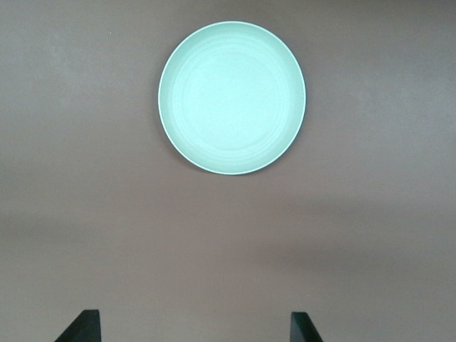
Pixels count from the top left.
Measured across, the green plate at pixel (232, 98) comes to 22.5 cm.
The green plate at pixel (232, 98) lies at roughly 51.0 cm from the camera.
